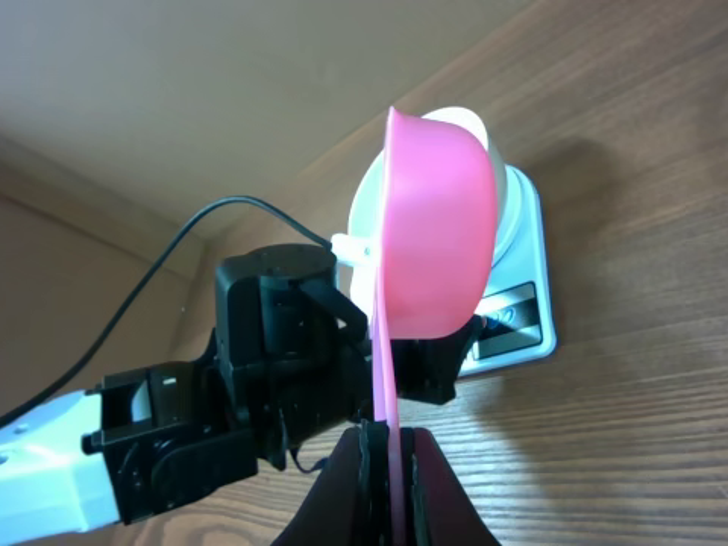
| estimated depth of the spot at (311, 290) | 28.1 centimeters |
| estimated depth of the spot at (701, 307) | 31.8 centimeters |
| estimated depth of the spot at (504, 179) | 42.6 centimeters |
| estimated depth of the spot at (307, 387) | 30.4 centimeters |
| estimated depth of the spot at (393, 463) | 8.1 centimeters |
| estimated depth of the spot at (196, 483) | 27.3 centimeters |
